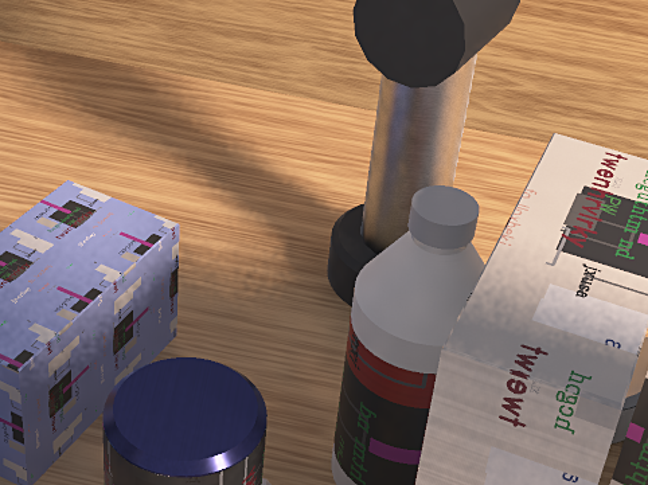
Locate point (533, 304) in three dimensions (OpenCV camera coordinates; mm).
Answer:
(72, 21, 426)

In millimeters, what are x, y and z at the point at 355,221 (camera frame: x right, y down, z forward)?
(19, -13, 758)

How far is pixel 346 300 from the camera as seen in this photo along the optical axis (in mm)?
743

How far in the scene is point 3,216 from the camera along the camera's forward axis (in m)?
0.787

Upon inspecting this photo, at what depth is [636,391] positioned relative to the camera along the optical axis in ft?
2.163

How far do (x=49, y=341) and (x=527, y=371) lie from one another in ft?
0.879

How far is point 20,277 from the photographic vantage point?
24.31 inches

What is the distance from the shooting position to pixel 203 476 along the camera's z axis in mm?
480

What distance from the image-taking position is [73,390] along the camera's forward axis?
2.038ft

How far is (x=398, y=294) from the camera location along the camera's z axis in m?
0.552

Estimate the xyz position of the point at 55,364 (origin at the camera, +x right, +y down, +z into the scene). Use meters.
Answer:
(-0.128, 0.058, 0.596)

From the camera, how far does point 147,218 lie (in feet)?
2.181

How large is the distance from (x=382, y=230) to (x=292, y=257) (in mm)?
81

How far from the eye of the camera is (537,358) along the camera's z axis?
404 millimetres
